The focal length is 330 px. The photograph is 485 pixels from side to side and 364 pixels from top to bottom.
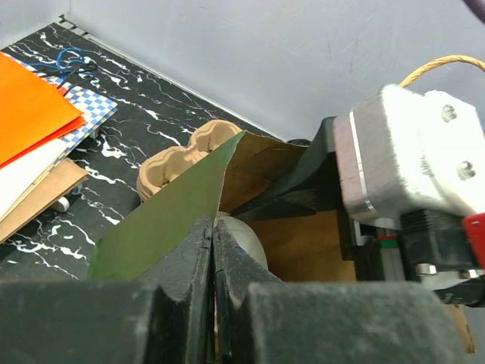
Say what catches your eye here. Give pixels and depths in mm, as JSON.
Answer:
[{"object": "moulded pulp cup tray", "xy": [167, 161], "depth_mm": 478}, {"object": "green-faced brown paper bag", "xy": [153, 228], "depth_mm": 192}]

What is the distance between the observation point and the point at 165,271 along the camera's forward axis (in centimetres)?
8.4

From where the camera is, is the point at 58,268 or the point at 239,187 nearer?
the point at 239,187

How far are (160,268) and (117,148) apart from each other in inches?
19.36

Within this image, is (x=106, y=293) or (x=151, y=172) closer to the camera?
(x=106, y=293)

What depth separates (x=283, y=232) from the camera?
0.297m

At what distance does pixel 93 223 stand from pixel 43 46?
411 mm

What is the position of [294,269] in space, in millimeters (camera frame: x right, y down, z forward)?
(49, 84, 319)

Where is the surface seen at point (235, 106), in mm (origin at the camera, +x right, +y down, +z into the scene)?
(-16, -169, 731)

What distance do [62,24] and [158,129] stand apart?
36.3 cm

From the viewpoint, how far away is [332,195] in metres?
0.220

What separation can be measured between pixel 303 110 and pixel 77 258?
1.674 ft

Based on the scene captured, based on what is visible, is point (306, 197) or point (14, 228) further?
point (14, 228)

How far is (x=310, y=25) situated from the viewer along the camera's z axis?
58.5 centimetres

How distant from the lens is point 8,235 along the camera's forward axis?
0.356m

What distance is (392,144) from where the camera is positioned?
9.9 centimetres

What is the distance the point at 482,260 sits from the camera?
0.087 m

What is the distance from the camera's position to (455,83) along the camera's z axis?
58.6cm
